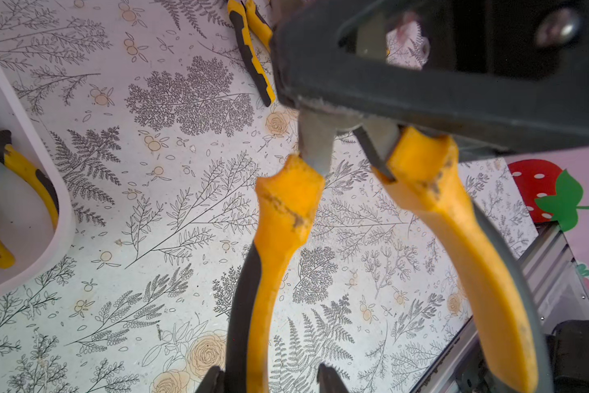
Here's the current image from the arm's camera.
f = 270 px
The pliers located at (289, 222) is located 55 millimetres from the end effector's fingertips.
